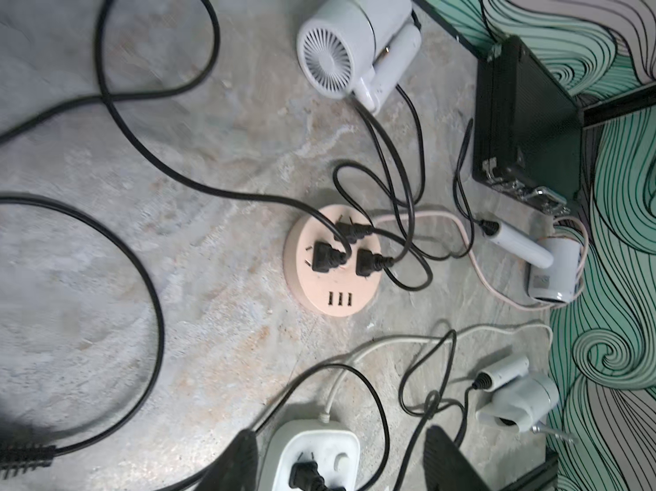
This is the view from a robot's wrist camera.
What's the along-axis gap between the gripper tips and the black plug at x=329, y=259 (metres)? That'd be 0.182 metres.
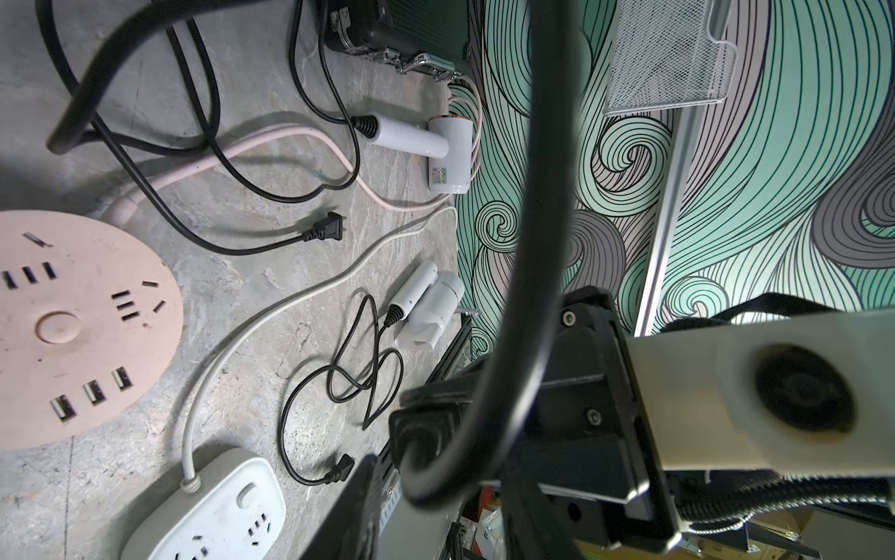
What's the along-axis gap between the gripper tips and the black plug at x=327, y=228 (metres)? That'd be 0.267 metres.
